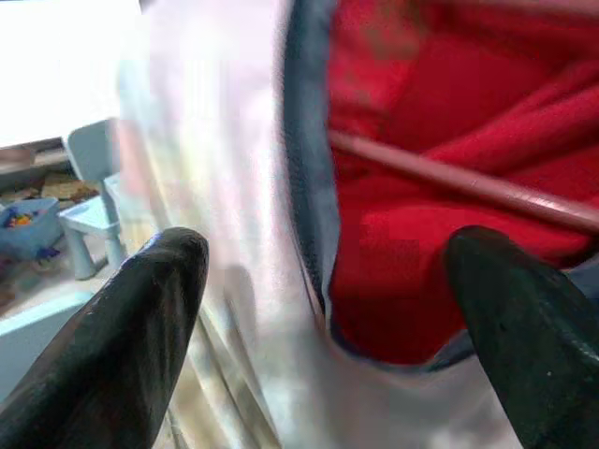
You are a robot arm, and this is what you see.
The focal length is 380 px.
**Estimate the distance between the camera and the surface at [158, 356].
A. 7.1 centimetres B. 4.0 centimetres**
A

**Check whether the distance from the camera to the surface at [150, 254] is below 10 centimetres.
A. Yes B. No**
A

**From this vantage point, how far off is the surface at [514, 203]?
A. 1.0 centimetres B. 4.7 centimetres C. 10.4 centimetres D. 2.2 centimetres**
C

**depth of the surface at [432, 227]
A. 11.3 centimetres B. 20.5 centimetres C. 37.1 centimetres D. 6.2 centimetres**
A

**Where along the depth axis is the surface at [555, 171], counting from the camera?
A. 22.9 centimetres B. 10.9 centimetres C. 15.8 centimetres**
B

**Estimate, in the real 3D scene, the distance from the surface at [150, 254] to the surface at [514, 203].
A. 19.5 centimetres B. 9.4 centimetres**
B

**More than 6 centimetres between the camera and the surface at [536, 166]?
A. Yes B. No**
A

